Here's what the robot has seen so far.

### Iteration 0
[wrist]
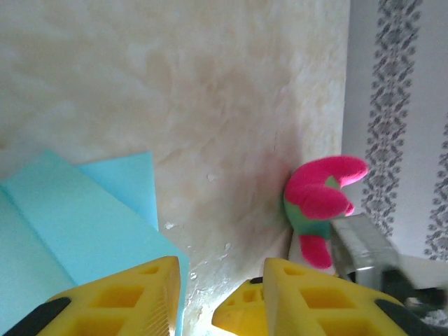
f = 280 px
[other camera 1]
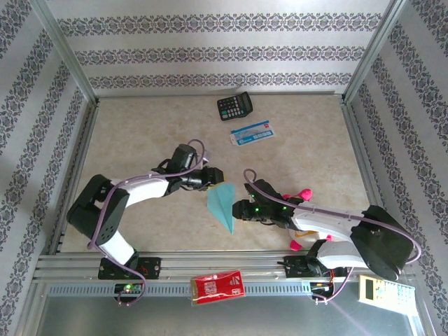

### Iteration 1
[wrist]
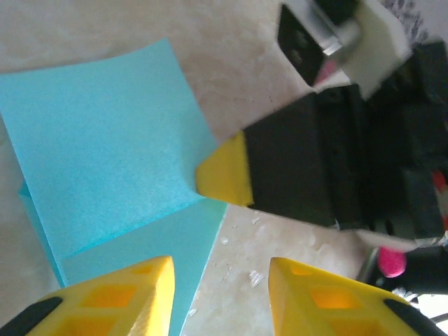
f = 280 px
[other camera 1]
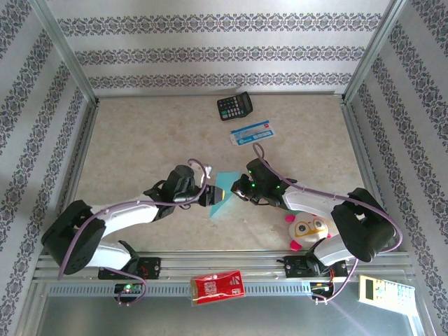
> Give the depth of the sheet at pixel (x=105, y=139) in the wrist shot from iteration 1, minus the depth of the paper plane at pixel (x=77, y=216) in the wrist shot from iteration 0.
0.030 m
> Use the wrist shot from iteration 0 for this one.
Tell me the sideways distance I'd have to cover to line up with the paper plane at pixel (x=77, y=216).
0.070 m to the left
